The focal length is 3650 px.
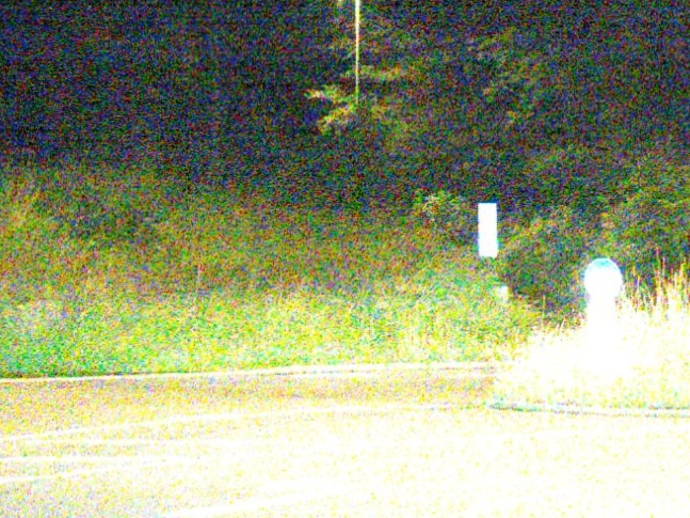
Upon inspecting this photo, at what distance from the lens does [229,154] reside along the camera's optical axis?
2385 inches

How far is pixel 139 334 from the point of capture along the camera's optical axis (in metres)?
48.3

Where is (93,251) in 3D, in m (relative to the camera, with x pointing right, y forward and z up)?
(-3.39, 49.26, 0.09)

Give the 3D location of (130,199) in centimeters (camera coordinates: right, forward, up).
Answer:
(-307, 5233, 85)

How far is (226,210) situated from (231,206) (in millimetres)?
1254

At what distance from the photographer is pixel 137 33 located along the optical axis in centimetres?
5994

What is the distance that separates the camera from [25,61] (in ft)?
223

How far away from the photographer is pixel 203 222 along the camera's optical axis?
170 feet

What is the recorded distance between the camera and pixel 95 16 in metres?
68.9

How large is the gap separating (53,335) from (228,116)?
2245 centimetres

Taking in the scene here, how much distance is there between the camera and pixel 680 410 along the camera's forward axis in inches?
1459

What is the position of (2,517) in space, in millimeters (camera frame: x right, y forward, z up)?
(-1939, 20736, -1453)

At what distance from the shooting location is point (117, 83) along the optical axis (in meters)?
60.3

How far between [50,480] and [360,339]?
89.1 ft

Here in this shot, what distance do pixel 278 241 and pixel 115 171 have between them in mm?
2742

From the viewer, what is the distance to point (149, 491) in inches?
922
